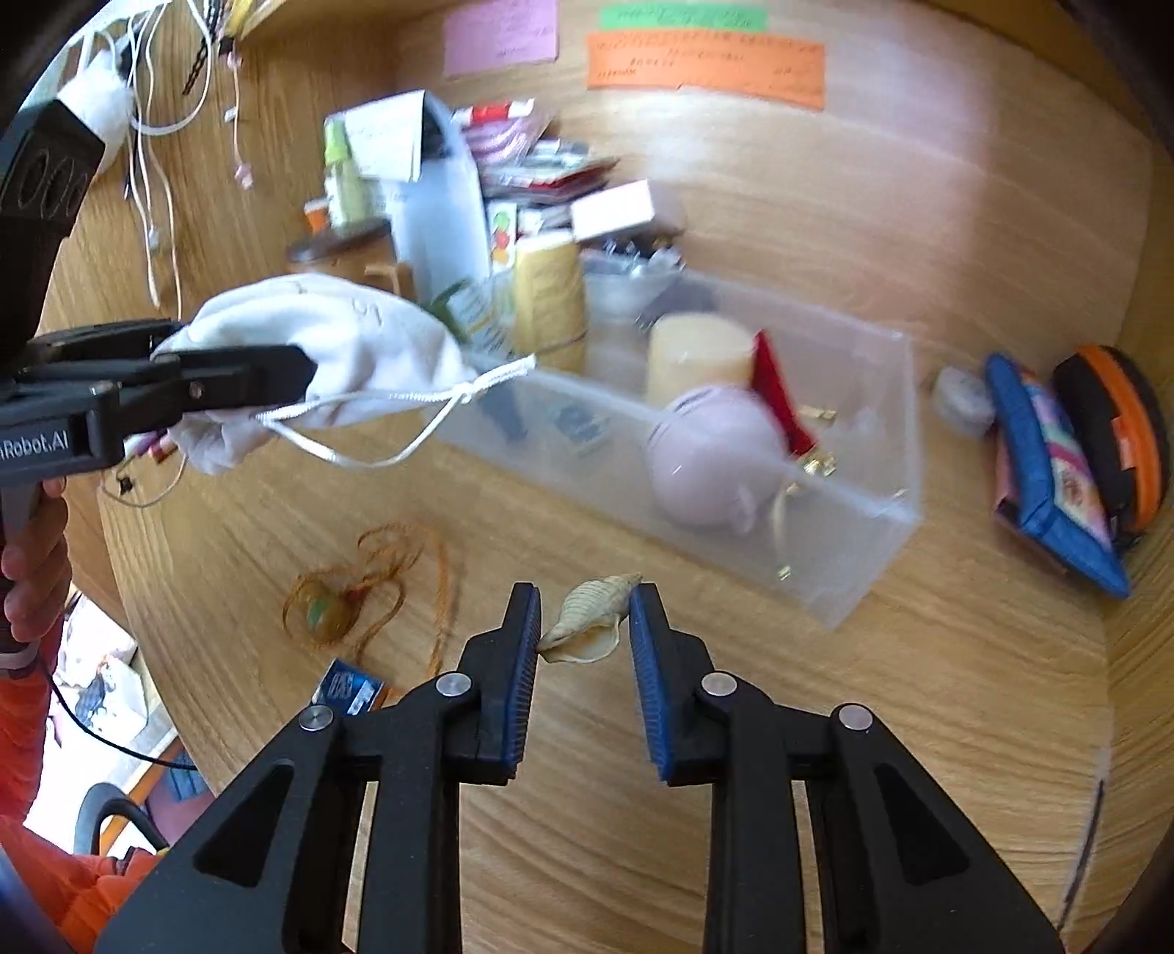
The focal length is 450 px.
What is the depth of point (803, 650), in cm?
16.7
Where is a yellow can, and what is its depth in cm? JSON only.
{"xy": [547, 301], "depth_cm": 23.6}
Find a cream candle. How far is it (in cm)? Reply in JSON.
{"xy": [698, 353], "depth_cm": 20.0}
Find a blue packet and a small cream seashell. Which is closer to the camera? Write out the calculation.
Blue packet: pixel (345, 687), depth ≈ 15.1 cm
Small cream seashell: pixel (588, 621), depth ≈ 11.0 cm
Depths: 11.0 < 15.1
Answer: small cream seashell
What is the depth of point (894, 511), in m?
0.120
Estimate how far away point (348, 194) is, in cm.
31.6
